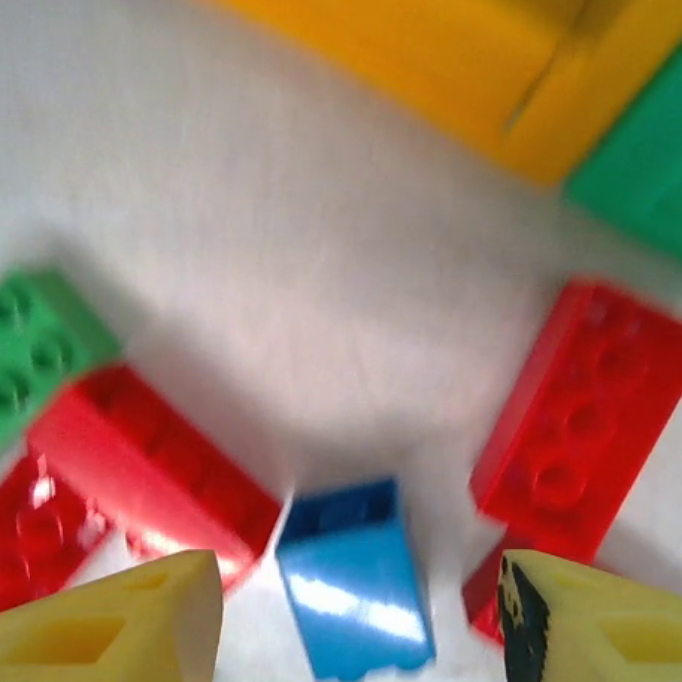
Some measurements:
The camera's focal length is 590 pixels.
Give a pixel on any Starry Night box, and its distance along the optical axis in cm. The camera can't see the Starry Night box from here.
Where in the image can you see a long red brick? x=155, y=466
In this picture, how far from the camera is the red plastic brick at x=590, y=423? 14.1 cm from the camera.
